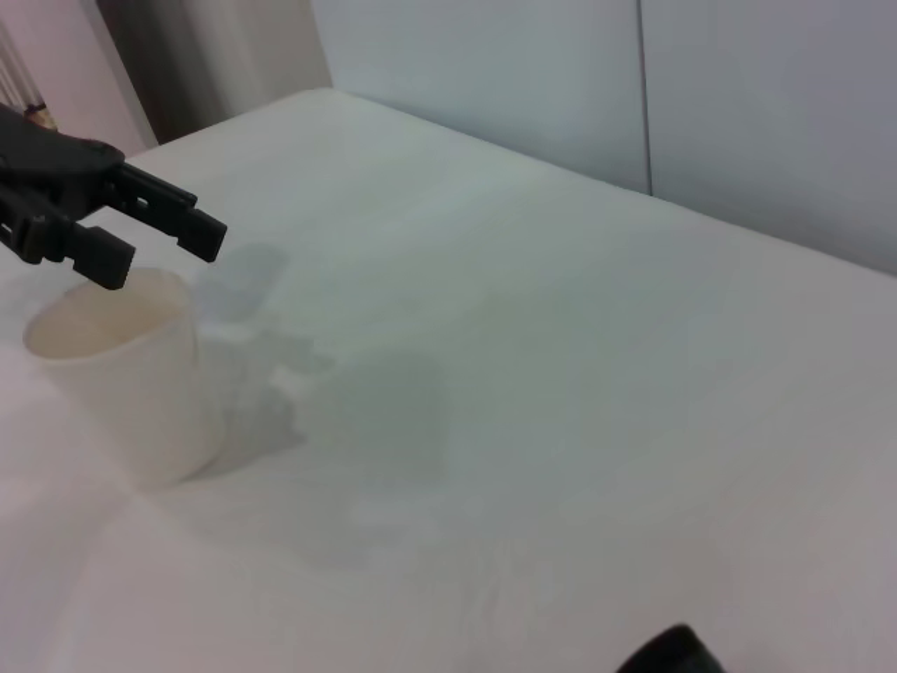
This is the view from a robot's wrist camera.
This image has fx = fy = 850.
Give the true size of the cup along its longest axis. Report lengths in mm.
99 mm

Estimate the distance between the camera and the cup. Report lengths in mm.
350 mm

